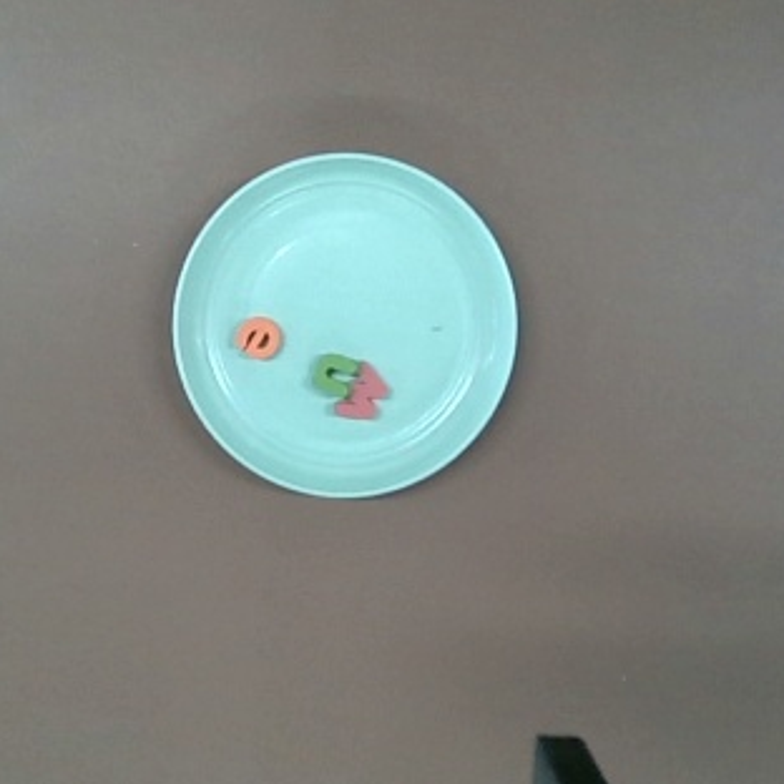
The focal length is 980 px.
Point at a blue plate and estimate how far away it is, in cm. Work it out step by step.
Pixel: (373, 267)
Opposite edges: (174, 325), (516, 325)
Size in pixels = 516 - 174 = 342 px
Physical size ≈ 19.8 cm
Depth = focal length × physical size / size in pixels = 980 × 19.8 / 342 = 56.7 cm
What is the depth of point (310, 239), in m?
0.57
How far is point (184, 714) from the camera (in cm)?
62.2
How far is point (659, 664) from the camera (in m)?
0.61
